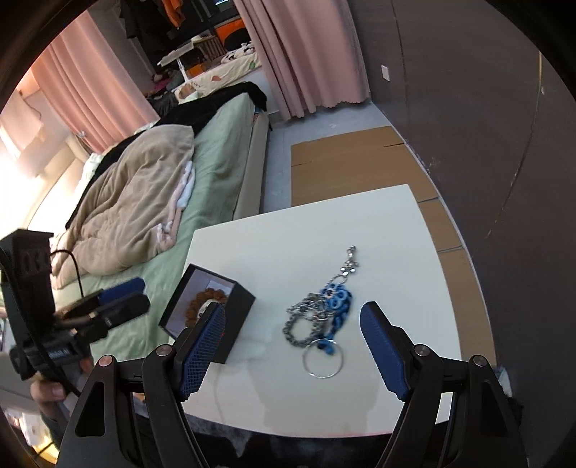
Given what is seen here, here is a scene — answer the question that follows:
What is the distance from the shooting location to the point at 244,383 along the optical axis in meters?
0.255

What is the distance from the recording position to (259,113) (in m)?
1.222

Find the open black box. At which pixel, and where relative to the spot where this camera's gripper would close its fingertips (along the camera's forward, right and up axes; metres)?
[230, 309], offset (0.145, -0.079, -0.044)

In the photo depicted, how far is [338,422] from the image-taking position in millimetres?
193

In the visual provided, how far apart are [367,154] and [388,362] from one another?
1.200 metres

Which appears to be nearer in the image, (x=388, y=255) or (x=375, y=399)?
(x=375, y=399)

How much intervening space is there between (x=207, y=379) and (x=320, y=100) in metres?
1.745

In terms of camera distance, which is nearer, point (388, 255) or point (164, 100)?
point (388, 255)

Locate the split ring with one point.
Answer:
(323, 362)

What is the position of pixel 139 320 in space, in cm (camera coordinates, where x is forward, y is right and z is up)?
(37.4, -32.1, -15.5)

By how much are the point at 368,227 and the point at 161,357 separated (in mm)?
315

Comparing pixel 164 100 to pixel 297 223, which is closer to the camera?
pixel 297 223

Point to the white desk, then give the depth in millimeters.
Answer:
(389, 230), 308 millimeters

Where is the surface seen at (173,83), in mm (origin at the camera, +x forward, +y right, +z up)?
(1527, -1169, 1641)

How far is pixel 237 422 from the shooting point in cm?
22.3

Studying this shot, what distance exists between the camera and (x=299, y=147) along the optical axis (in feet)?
4.261

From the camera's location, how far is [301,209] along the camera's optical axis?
389 millimetres

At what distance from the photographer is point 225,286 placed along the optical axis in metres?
0.349

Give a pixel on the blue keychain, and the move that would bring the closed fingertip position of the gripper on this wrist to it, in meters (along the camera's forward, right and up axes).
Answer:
[329,313], offset (0.137, 0.048, -0.045)

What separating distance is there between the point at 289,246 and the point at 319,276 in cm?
7.5

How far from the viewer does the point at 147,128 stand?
102.1cm

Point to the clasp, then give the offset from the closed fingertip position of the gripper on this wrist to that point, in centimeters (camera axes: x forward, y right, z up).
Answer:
(351, 257), offset (17.1, 8.3, 2.2)
